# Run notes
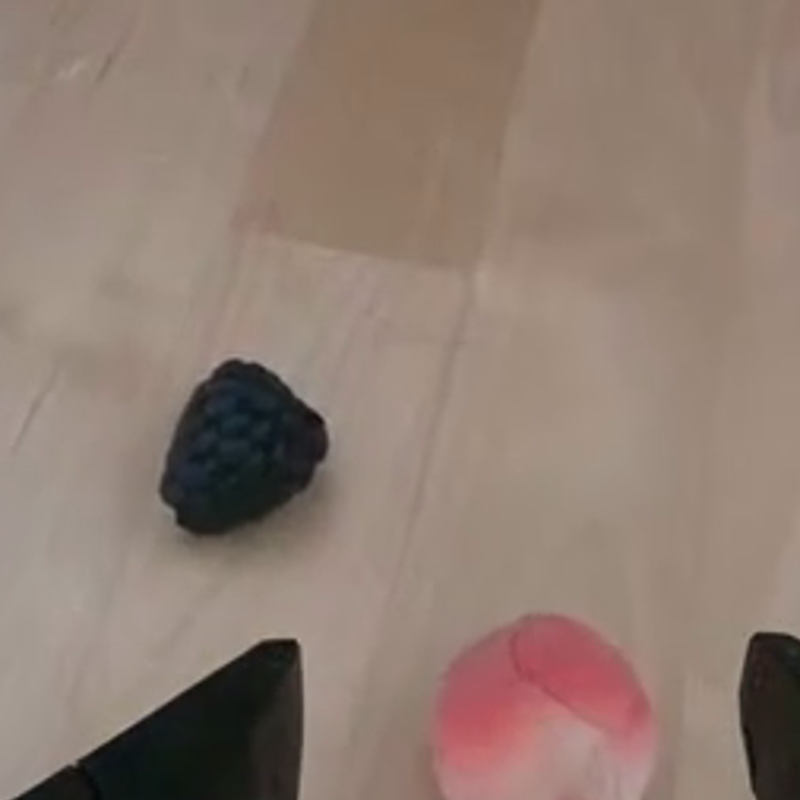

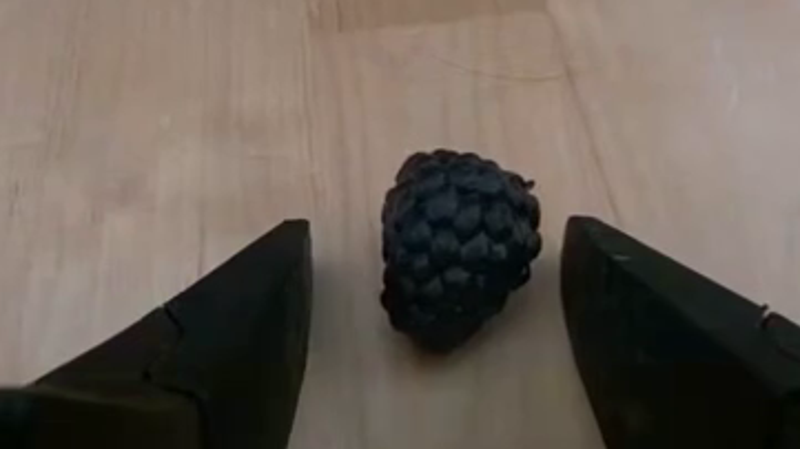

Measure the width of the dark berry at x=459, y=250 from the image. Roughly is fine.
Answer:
Around 2 cm
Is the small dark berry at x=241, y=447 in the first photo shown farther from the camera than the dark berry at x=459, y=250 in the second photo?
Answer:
Yes
